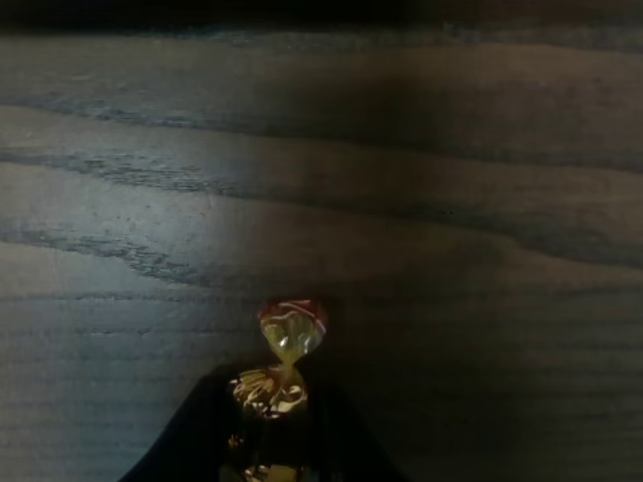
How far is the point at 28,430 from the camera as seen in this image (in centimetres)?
9.6

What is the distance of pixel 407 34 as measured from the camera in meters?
0.096

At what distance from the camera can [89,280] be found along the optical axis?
0.310 ft

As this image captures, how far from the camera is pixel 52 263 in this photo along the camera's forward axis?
0.093 metres

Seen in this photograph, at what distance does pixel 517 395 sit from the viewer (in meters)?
0.105

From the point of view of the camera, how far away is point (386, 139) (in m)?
0.098

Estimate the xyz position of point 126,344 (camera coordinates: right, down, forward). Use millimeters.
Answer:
(-44, 24, 96)

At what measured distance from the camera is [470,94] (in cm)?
9.9

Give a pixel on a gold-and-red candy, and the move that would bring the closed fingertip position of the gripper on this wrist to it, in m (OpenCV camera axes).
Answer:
(288, 334), offset (0.001, -0.011, -0.005)

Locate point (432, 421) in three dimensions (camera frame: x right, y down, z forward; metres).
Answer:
(0.025, 0.042, 0.103)

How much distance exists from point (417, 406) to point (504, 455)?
2.4 centimetres

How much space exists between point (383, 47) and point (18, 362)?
10.8 centimetres

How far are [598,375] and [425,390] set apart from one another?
40 millimetres

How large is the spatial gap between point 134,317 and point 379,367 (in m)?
0.057

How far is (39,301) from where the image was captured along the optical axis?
0.308ft
